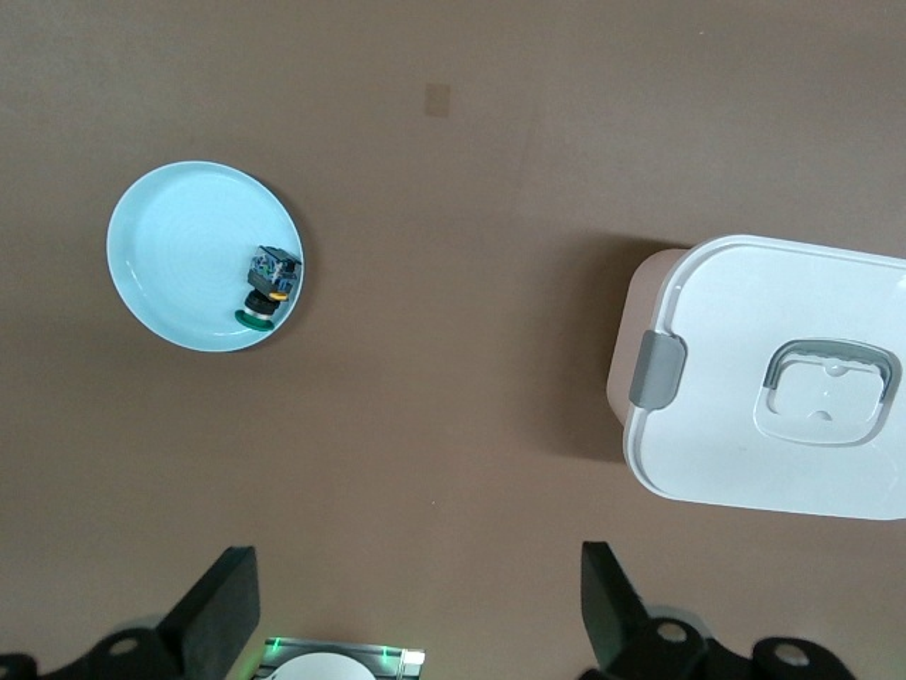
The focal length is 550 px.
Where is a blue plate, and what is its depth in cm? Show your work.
Pixel: (187, 230)
Edge pixels: (160, 336), (243, 173)
Size in the image = √((243 - 160)² + (336 - 173)²) = 183 px
Physical size ≈ 18.5 cm
Distance from the camera = focal length · physical size / size in the image = 550 · 18.5 / 183 = 55.6 cm
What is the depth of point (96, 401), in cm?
58.1
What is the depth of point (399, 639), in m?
0.692
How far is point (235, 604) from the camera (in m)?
0.136
